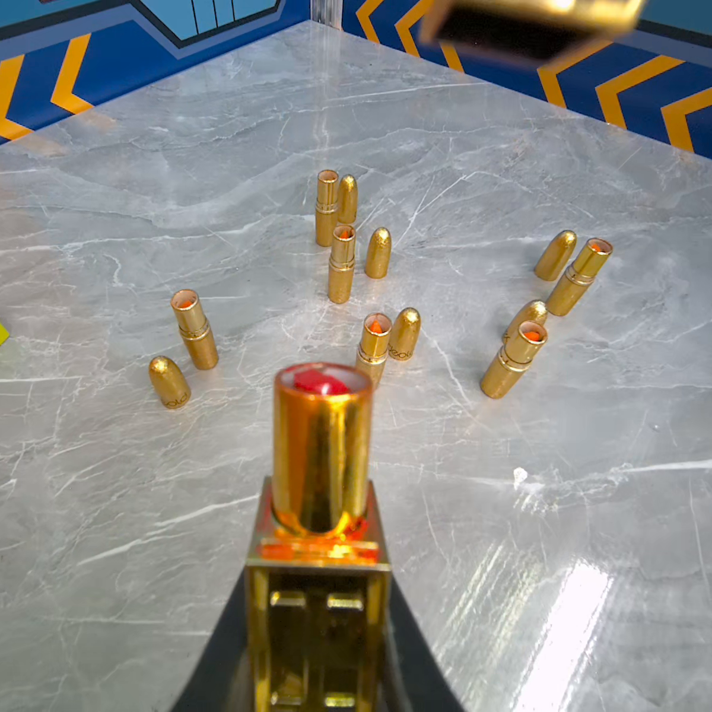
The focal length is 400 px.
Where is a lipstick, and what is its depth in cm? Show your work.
Location: (322, 455)
Edges: (251, 537), (383, 537)
Size in pixels = 383 − 251 = 132 px
Actual size ≈ 2.3 cm
Depth = focal length × actual size / size in pixels = 400 × 2.3 / 132 = 7.0 cm
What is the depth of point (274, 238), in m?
0.359
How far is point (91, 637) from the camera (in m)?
0.193
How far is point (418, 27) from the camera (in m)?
0.644
